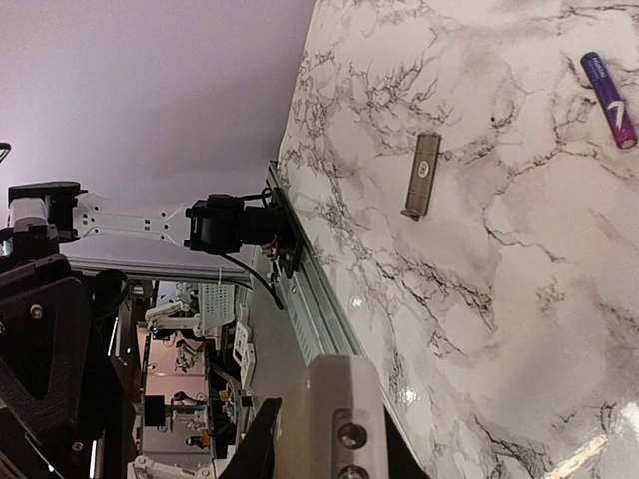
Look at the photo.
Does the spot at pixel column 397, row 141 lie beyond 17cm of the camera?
Yes

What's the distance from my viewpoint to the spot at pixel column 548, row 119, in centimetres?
13.0cm

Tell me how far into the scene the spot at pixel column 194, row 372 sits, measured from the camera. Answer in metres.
3.425m

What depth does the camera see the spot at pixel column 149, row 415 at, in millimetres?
2890mm

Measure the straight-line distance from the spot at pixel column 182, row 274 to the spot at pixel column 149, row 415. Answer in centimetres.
301.7cm

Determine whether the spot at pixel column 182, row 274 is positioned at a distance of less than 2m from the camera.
Yes

